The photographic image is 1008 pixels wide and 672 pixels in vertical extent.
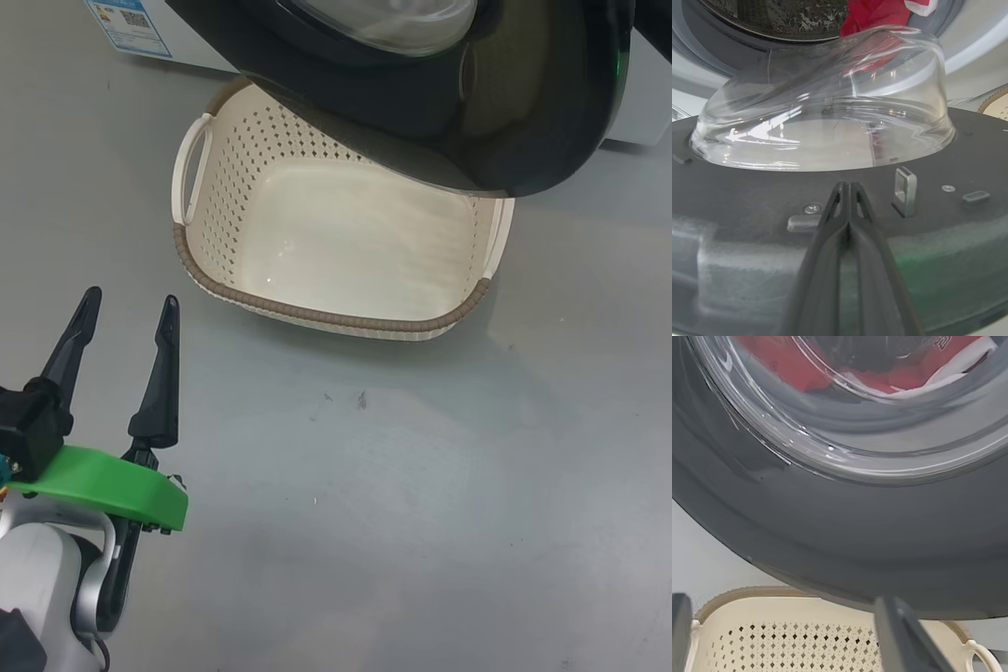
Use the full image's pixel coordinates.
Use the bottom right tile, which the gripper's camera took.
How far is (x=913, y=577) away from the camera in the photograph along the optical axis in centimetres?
35.3

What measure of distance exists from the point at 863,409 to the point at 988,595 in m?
0.201

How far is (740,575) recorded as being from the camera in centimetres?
52.0

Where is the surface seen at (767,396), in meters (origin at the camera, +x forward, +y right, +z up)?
(0.415, -0.064, 0.093)

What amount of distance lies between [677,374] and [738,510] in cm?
11.8

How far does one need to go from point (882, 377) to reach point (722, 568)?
0.871 ft

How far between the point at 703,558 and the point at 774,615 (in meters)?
0.105

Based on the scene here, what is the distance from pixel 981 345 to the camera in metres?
0.413

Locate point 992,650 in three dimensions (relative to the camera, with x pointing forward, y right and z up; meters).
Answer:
(0.639, 0.211, -0.204)

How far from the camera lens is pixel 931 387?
0.431 m

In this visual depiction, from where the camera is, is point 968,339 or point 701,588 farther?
point 701,588

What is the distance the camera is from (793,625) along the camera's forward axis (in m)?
0.500

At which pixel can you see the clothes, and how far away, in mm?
(771, 353), 421 mm

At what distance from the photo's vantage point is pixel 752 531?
1.256ft

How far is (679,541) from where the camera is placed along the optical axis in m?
0.493

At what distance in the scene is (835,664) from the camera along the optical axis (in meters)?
0.528
